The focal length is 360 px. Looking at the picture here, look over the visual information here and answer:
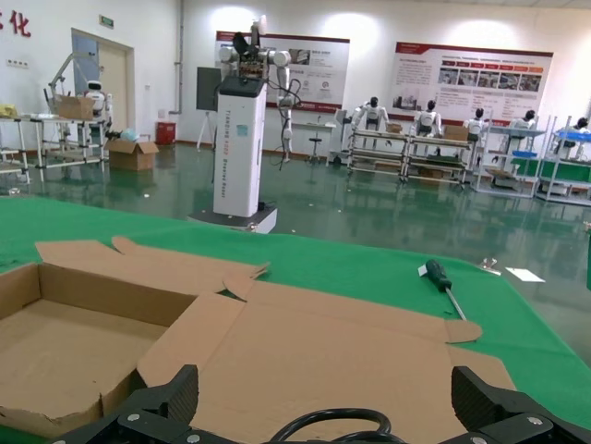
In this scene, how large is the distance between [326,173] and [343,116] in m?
1.084

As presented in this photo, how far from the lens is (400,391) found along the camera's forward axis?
33.1 centimetres

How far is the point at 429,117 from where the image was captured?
18.642 feet

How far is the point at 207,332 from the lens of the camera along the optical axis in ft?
1.185

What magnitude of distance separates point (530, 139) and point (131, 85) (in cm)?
624.7

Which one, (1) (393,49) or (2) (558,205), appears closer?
(2) (558,205)

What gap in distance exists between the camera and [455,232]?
357.4 cm

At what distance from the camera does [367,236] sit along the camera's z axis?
3.201m

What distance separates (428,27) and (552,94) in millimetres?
2229

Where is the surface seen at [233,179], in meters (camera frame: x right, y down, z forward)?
(-0.445, -0.306, 2.510)

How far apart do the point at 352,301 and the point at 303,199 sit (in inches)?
147.58

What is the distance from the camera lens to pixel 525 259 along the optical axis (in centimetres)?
304.2

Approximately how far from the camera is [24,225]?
28.91 inches

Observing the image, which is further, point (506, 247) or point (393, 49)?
point (393, 49)

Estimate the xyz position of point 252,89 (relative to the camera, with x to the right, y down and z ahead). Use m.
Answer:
(-0.296, -0.887, 2.376)

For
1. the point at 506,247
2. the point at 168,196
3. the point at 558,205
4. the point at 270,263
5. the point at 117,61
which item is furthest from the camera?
the point at 117,61

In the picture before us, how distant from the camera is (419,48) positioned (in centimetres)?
583.7

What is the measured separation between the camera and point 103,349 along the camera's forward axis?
1.318ft

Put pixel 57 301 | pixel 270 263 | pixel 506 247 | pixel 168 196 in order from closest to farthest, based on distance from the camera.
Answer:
pixel 57 301 → pixel 270 263 → pixel 506 247 → pixel 168 196

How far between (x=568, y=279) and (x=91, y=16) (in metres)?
6.529

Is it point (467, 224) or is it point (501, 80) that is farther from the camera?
point (501, 80)

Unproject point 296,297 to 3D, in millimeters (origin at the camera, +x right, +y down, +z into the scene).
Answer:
(-1, 93, 463)

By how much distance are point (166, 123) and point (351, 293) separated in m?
6.625
